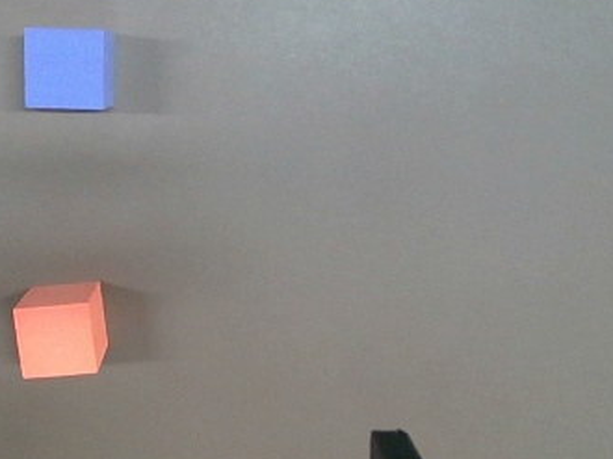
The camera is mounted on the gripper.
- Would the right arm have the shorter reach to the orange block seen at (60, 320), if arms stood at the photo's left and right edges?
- no
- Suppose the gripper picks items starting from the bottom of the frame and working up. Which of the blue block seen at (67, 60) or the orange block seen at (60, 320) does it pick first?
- the orange block
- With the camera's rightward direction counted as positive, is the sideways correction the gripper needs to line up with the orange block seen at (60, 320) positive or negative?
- negative
